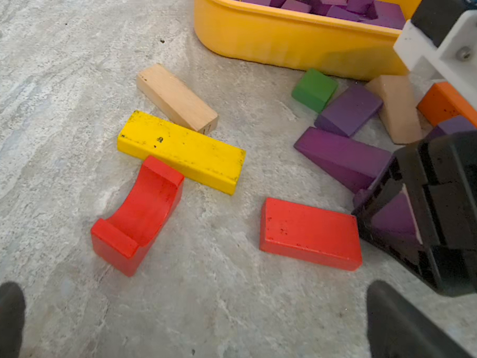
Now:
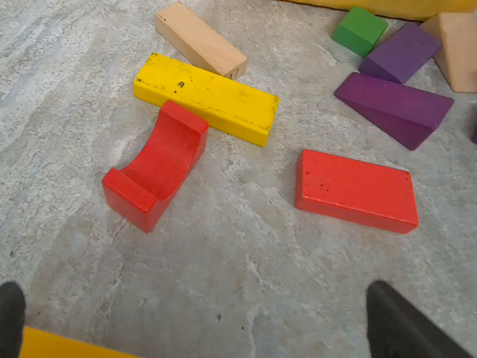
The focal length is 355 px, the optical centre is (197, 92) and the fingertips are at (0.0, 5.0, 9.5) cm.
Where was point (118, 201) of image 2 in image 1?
[103, 247]
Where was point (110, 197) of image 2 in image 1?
[96, 244]
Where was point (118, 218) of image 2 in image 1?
[103, 263]
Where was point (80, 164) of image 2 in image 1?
[68, 214]
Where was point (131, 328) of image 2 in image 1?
out of view
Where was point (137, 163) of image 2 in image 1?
[120, 212]
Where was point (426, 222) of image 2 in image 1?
[370, 260]
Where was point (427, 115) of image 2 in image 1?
[370, 165]
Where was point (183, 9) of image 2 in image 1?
[162, 70]
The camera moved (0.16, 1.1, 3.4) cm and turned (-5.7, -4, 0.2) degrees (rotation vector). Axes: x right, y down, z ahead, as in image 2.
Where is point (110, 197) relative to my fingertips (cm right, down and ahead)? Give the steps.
In image 1: (96, 244)
Lens distortion: small
With the camera's turn undone = (96, 244) rotated by (5.7, 4, -0.2) degrees = (126, 202)
Shift in x = 126 - 110 = 16 px
Pixels from centre = 126 - 197 = -71 px
Depth = (focal length * move right - pixels from centre * move ahead) / shift = (355 * 0.16 - (-71) * 3.4) / 16 = (56.8 - (-241.4)) / 16 = 298.2 / 16 = 18.6 cm
Right of the camera ≈ -4.5 cm
Down from the camera ≈ 5.1 cm
From the fingertips = (right, down, depth) - fingertips = (-4.5, 5.1, 18.6) - (0.0, 5.0, 9.5) = (-4.5, 0.1, 9.1) cm
Between the fingers? no
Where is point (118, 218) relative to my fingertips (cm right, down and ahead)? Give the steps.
In image 1: (103, 263)
Lens distortion: small
With the camera's turn undone = (103, 263) rotated by (5.7, 4, -0.2) degrees = (133, 219)
Shift in x = 133 - 118 = 15 px
Pixels from centre = 133 - 197 = -64 px
Depth = (focal length * move right - pixels from centre * move ahead) / shift = (355 * 0.16 - (-64) * 3.4) / 15 = (56.8 - (-217.6)) / 15 = 274.4 / 15 = 18.3 cm
Right of the camera ≈ -4.0 cm
Down from the camera ≈ 6.1 cm
From the fingertips = (right, down, depth) - fingertips = (-4.0, 6.1, 18.3) - (0.0, 5.0, 9.5) = (-4.0, 1.1, 8.8) cm
Between the fingers? no
